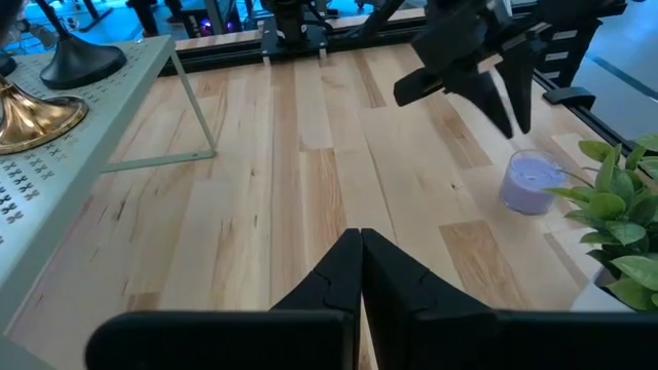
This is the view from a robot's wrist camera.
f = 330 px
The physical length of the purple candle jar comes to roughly sixty-seven millimetres.
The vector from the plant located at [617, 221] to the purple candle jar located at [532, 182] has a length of one hundred thirty-five millimetres.
